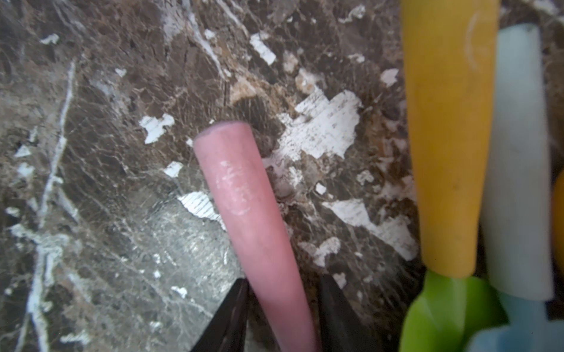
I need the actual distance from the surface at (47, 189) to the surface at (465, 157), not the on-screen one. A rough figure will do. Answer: Approx. 19 centimetres
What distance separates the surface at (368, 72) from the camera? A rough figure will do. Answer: Approx. 10 centimetres
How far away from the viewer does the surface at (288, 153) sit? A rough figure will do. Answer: Approx. 10 centimetres
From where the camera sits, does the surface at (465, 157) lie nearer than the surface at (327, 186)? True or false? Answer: True
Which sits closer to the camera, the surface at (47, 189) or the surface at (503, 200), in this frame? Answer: The surface at (503, 200)
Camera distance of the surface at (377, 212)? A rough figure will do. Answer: Approx. 10 centimetres
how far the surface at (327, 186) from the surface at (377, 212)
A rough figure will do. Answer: Approx. 3 centimetres
